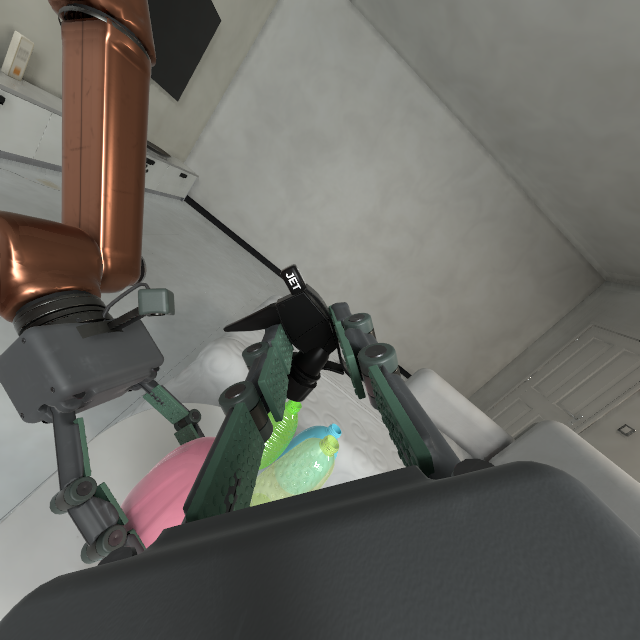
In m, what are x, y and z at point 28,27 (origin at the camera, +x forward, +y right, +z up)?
(1.321, -1.442, 1.447)

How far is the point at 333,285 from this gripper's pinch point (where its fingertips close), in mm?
3337

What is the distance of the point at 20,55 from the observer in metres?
1.304

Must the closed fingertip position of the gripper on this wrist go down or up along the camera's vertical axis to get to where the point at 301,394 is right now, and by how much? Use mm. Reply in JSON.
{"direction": "down", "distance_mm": 38}

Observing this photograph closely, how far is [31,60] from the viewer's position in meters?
1.410

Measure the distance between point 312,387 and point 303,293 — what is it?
68 millimetres

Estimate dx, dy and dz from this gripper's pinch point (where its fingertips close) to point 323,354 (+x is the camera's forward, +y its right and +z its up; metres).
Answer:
(0.013, 0.008, -0.010)

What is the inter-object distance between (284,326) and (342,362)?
4.8 cm

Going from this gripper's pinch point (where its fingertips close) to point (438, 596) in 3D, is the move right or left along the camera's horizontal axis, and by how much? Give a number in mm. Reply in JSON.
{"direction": "right", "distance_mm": 19}

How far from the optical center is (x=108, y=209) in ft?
0.916

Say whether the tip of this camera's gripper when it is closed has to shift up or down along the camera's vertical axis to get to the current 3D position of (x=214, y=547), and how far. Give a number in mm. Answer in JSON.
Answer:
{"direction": "down", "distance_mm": 22}

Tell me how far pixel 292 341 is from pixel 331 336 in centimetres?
2.7

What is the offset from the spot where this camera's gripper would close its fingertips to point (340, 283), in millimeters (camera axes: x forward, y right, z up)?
(3290, 271, 486)

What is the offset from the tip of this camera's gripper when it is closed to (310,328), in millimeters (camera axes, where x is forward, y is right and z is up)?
(8, -1, 8)

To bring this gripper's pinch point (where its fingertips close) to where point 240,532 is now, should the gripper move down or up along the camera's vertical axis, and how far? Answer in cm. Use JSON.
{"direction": "down", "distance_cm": 2.1}

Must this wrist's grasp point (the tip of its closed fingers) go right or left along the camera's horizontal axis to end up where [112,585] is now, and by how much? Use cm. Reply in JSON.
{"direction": "left", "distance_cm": 2.6}

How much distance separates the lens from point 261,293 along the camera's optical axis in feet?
8.107

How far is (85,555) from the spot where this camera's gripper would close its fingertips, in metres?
0.211

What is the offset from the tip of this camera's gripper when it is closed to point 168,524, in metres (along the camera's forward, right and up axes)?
(0.022, -0.103, -0.134)

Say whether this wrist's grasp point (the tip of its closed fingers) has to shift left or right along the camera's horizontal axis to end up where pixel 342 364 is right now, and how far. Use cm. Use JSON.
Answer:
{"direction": "right", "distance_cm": 2.1}
